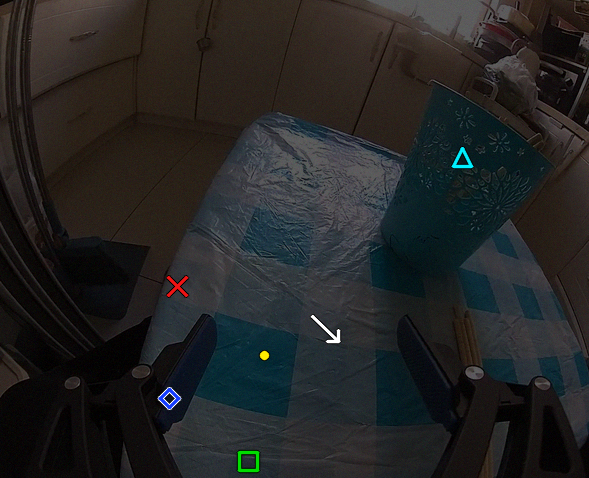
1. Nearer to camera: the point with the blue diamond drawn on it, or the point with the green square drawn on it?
Looks like the point with the blue diamond drawn on it.
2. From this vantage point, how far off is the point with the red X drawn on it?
About 0.166 m.
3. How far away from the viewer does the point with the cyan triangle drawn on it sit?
Its depth is about 0.158 m.
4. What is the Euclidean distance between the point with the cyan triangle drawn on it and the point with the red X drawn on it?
0.220 m
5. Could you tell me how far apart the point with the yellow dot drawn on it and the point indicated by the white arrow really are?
About 0.052 m.
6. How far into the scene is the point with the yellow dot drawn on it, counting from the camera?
Somewhere near 0.150 m.
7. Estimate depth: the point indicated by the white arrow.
Depth: 0.169 m.
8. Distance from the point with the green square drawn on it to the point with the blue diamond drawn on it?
They're about 0.078 m apart.
